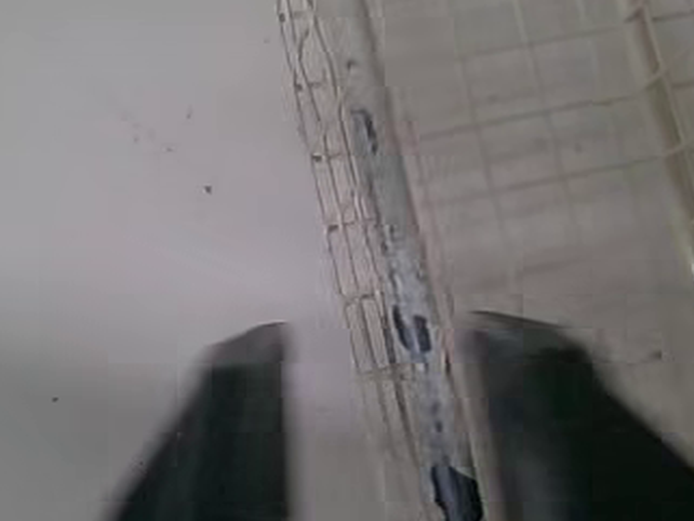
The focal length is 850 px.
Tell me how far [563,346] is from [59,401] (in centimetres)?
12.6

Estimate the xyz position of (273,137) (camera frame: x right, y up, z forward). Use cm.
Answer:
(-1.6, 2.7, 19.2)

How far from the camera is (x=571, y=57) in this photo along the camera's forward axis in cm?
20.2

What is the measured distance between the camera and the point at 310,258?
18.8 cm

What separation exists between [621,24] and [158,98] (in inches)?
4.31

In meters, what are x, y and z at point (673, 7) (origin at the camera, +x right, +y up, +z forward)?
(0.078, 0.060, 0.208)

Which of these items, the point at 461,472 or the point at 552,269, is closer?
the point at 461,472

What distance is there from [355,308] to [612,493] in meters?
0.12

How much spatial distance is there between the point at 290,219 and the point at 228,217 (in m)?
0.01

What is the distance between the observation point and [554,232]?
0.20m

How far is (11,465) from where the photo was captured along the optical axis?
17.3cm

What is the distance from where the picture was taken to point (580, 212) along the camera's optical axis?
19.6 centimetres

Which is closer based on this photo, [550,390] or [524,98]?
[550,390]

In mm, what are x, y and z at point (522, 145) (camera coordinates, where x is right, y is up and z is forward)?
(40, 26, 197)

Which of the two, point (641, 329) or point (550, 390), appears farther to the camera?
point (641, 329)

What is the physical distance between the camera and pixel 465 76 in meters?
0.20

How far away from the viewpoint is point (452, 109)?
0.649ft

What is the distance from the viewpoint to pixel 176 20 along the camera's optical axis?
0.19 meters

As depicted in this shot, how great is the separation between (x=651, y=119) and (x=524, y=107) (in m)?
0.03

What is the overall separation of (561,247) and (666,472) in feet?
0.41

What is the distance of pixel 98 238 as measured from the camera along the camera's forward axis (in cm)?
18.3
